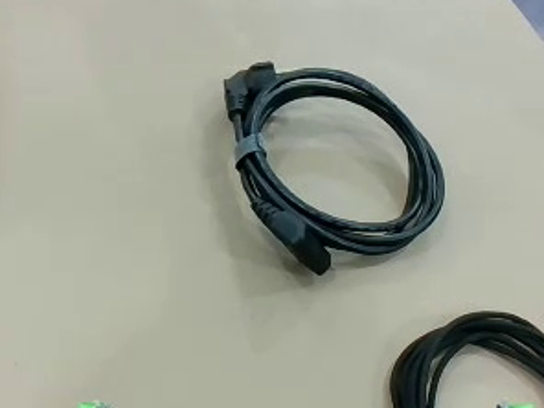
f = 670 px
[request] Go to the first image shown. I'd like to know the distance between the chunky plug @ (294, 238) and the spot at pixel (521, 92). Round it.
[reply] 13 in
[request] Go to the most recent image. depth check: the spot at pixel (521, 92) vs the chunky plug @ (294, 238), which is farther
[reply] The spot at pixel (521, 92) is farther.
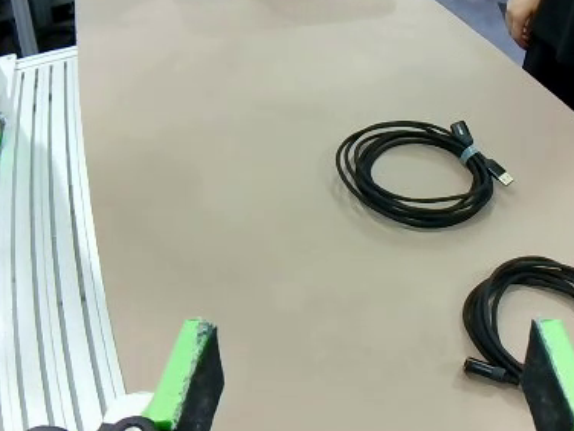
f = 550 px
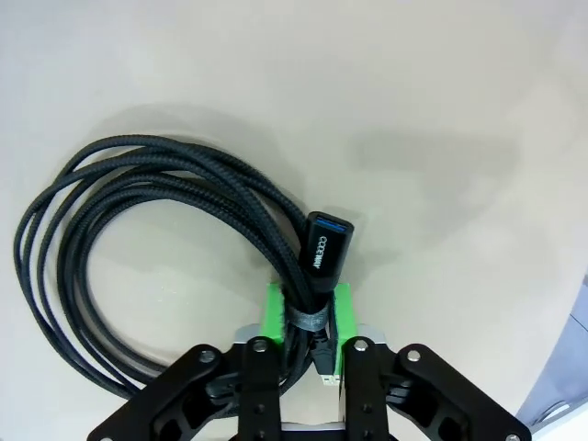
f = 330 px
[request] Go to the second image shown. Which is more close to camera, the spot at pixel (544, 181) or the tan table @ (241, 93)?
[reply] The spot at pixel (544, 181) is nearer the lens.
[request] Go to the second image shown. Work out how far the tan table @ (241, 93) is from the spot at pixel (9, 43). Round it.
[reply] I get 84 in.
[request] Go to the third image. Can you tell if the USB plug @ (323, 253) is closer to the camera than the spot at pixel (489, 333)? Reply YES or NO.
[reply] YES
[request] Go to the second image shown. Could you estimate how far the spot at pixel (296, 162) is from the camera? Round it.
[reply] 22 in from the camera.
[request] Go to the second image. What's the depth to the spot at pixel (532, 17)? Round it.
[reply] 38 in or so.
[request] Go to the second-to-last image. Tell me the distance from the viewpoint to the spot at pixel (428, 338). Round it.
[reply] Somewhere near 16 in.
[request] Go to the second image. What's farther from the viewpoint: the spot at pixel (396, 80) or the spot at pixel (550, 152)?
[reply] The spot at pixel (396, 80) lies farther out.
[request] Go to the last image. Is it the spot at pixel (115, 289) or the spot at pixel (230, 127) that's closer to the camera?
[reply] Going with the spot at pixel (230, 127).
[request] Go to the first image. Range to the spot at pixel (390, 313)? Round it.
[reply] Roughly 16 in.
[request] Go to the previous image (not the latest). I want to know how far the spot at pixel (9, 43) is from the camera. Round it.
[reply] Roughly 90 in.
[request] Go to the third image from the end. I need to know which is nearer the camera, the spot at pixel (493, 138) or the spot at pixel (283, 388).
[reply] The nearer one is the spot at pixel (283, 388).
